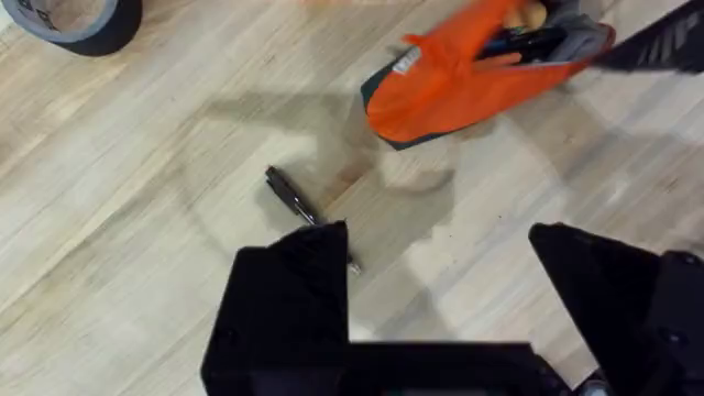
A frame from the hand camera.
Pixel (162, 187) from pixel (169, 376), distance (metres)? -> 0.199 metres
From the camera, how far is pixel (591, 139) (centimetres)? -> 43.8 centimetres
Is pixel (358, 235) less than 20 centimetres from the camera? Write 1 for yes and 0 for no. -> 0
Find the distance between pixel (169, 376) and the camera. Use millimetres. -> 420 millimetres
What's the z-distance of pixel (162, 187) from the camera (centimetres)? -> 39.6 centimetres
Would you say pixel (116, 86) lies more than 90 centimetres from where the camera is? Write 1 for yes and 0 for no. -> 0
